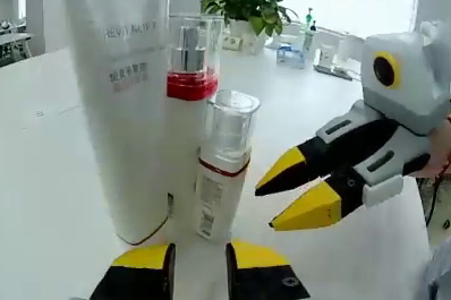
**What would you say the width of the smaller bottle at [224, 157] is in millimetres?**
31

